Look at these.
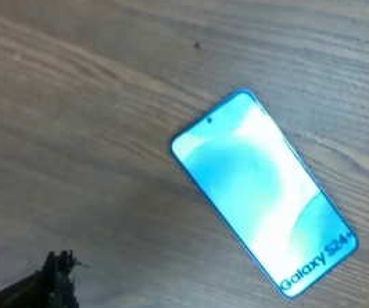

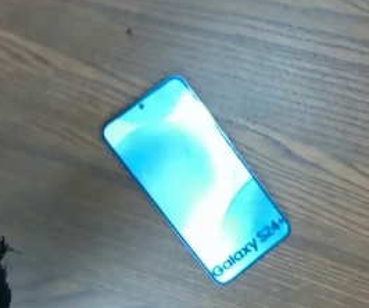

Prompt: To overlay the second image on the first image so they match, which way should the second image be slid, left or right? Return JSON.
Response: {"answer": "right"}

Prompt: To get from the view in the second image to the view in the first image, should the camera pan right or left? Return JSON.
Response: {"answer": "left"}

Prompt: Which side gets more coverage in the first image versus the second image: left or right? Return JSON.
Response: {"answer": "left"}

